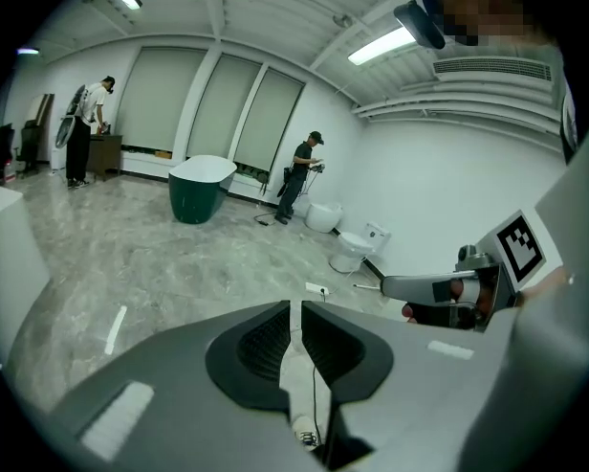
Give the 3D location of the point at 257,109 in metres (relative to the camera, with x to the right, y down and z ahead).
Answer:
(-0.652, -2.201, 1.995)

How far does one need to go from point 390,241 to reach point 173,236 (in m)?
2.610

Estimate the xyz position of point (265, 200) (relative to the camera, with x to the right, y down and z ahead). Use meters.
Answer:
(-0.573, -0.695, 2.756)

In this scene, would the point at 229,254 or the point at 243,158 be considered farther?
the point at 243,158

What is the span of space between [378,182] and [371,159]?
21.05 inches

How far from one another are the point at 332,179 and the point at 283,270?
2374mm

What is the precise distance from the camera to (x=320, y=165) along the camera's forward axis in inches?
85.59

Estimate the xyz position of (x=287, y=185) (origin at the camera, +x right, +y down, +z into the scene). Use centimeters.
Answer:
(-11.5, -80.1, 219.8)

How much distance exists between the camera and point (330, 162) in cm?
271.1

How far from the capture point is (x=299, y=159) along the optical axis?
191.0cm

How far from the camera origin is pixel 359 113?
7.320 ft

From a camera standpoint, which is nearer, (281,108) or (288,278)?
(288,278)

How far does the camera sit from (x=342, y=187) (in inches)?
115.59

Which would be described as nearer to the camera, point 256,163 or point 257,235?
point 257,235

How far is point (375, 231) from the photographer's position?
166.9cm

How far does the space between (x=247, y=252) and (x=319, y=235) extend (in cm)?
148.6

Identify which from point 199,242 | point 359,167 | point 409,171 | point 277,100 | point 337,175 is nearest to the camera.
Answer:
point 199,242

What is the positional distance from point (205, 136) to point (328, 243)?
2819 millimetres

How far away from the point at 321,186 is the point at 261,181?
1.245m

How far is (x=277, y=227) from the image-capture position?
2.156 m

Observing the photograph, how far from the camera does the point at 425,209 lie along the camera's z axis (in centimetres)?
144.1

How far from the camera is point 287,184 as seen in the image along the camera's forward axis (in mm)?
2196

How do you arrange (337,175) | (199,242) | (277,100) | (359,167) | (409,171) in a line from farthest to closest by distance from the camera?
(337,175)
(359,167)
(277,100)
(409,171)
(199,242)
